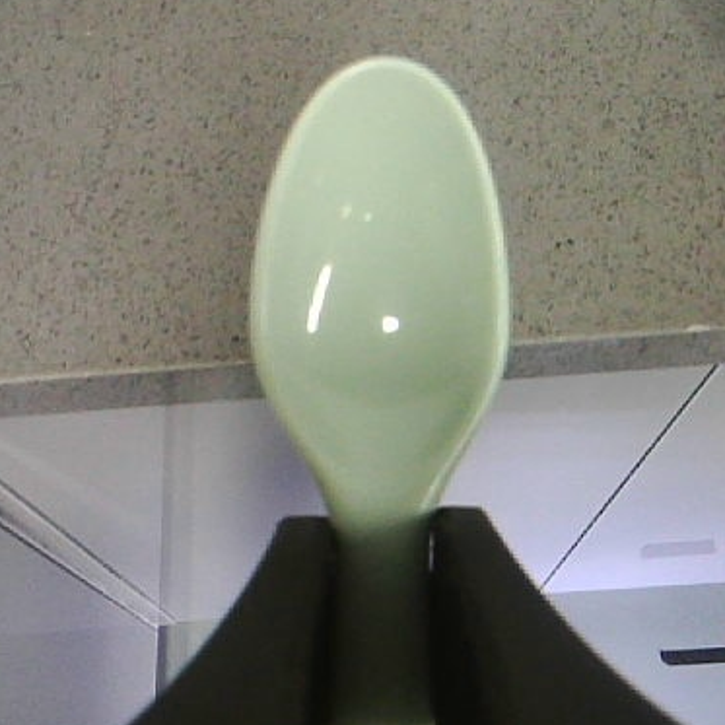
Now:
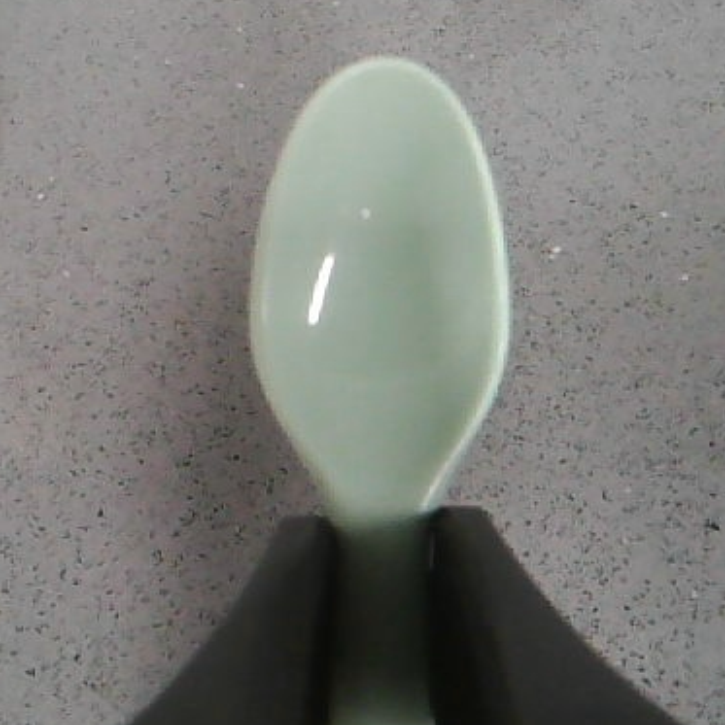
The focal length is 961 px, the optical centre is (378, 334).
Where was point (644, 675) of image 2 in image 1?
[596, 68]
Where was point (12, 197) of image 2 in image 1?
out of view
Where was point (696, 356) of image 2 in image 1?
out of view
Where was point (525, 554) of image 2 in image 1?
out of view
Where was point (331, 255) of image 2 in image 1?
moved
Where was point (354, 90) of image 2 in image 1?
moved
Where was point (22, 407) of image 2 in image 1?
out of view
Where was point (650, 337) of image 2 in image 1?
out of view
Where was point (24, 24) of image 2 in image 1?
out of view
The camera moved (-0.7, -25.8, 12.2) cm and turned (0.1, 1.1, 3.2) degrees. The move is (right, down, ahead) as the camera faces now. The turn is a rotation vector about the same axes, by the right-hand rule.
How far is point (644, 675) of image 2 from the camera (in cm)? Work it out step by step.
Match in image 1: (596, 68)
Lens distortion: small
Corrected for the turn = (596, 68) rotated by (-0.1, -1.1, -3.2) degrees = (562, 60)
Shift in y = 60 - 675 = -615 px
Pixels from centre = 60 - 334 = -274 px
Depth = (focal length * move down - pixels from centre * move ahead) / shift = (961 * (-25.8) - (-274) * 12.2) / (-615) = (-24793.8 - (-3342.8)) / (-615) = -21451 / (-615) = 34.9 cm
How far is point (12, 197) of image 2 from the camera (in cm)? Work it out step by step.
Match in image 1: out of view, so can't triangulate
Depth by eye: about 45.4 cm
